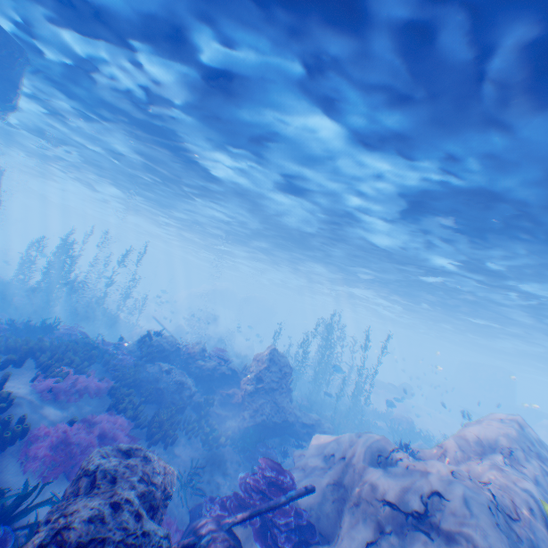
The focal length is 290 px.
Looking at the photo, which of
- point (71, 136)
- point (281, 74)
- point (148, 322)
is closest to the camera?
point (281, 74)

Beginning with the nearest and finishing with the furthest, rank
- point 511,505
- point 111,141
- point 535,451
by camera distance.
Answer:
point 511,505 < point 535,451 < point 111,141

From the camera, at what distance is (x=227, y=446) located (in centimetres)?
1234

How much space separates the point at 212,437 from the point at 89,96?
16.0 meters

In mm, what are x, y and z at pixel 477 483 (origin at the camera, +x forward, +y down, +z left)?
(6557, 4736, -4601)

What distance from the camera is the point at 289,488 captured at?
24.7 feet

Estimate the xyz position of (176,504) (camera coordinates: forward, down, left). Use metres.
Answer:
(9.25, 7.39, 3.12)

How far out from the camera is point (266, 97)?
30.5 ft

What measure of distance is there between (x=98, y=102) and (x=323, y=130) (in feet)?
35.8

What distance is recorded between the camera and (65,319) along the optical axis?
22397 mm

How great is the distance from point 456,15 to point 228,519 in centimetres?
1089

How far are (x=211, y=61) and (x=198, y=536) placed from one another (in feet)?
38.5

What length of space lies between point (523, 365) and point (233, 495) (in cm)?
5843

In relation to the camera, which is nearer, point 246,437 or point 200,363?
point 246,437

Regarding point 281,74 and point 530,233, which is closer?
point 281,74

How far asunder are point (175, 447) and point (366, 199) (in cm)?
1318

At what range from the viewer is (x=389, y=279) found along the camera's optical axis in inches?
987

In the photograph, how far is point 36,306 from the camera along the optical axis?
22.8 m

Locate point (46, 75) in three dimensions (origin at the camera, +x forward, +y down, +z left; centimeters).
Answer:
(1243, -881, 1006)

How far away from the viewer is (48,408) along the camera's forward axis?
8733mm

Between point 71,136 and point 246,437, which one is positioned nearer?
point 246,437

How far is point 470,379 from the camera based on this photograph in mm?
47620

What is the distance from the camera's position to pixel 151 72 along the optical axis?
10.0m
